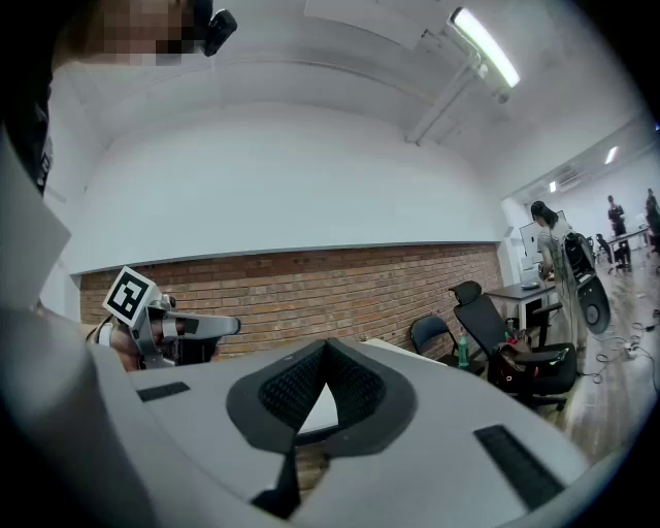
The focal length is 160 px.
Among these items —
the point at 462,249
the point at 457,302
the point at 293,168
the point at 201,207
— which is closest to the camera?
the point at 201,207

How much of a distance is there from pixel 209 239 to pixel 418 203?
1729 millimetres

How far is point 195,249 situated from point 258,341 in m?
0.708

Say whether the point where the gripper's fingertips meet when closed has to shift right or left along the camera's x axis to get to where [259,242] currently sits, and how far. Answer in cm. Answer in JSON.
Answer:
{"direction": "left", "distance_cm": 41.8}

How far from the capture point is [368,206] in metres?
1.157

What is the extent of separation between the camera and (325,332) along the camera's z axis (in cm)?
100.3

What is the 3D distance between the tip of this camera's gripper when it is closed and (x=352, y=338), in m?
1.070

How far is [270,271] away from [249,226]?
328 mm

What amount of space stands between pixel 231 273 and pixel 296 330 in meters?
0.576

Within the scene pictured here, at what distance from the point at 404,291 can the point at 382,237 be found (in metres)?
0.511

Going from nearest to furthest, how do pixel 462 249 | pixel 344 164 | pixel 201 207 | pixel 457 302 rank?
pixel 201 207, pixel 344 164, pixel 457 302, pixel 462 249

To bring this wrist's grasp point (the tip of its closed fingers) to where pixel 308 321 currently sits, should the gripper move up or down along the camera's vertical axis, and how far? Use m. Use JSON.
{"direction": "down", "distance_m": 0.346}

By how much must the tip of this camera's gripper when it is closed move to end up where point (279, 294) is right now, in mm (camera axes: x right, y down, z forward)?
(-319, 164, 885)

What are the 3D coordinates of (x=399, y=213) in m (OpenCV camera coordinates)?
(0.599, -0.407, 1.226)

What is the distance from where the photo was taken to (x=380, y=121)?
1.581m

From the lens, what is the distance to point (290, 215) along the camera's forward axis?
0.980 meters

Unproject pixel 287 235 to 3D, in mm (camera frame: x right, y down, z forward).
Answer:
(-264, -163, 947)

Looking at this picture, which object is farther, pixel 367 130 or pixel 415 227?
pixel 367 130

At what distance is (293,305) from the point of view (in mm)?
995

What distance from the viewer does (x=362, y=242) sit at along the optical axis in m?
1.069

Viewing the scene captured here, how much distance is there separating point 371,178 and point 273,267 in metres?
1.095

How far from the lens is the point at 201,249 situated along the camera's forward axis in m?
0.796

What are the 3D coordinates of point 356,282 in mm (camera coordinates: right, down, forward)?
(202, 153, 1144)

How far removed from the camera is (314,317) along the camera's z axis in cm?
101.0

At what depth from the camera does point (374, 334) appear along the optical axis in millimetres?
1083

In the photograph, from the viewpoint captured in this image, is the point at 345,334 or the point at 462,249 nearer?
the point at 345,334

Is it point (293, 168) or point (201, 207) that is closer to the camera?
point (201, 207)
